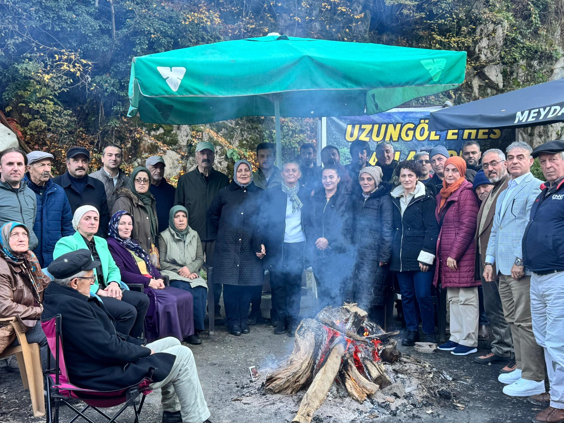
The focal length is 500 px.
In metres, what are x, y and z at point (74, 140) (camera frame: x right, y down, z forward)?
(-5.02, -1.73, 12.41)

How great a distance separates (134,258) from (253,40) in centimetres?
272

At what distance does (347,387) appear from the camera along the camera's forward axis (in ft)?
13.2

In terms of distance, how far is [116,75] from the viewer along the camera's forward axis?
1225 centimetres

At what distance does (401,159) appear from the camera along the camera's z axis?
10.2 m

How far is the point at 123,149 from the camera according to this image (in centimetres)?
1227

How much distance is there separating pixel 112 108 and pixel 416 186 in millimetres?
9349

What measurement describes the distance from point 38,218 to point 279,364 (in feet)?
9.06

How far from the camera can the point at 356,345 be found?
169 inches

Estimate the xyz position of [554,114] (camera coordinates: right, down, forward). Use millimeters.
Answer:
(2404, -855, 4339)

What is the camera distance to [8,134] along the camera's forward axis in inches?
475

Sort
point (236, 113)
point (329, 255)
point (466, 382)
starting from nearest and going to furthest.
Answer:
point (466, 382)
point (329, 255)
point (236, 113)

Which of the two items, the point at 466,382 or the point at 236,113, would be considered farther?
the point at 236,113

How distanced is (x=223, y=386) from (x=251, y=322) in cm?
210

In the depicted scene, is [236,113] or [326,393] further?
[236,113]

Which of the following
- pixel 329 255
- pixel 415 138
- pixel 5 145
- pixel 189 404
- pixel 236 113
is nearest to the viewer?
pixel 189 404

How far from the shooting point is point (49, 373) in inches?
124

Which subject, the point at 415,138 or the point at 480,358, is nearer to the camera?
the point at 480,358

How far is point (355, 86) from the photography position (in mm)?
4768

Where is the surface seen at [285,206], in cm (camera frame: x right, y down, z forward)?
(5, -6, 605)

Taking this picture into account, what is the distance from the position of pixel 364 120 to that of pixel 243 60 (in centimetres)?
582

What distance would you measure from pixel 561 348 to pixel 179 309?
3601 mm

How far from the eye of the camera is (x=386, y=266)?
18.6ft
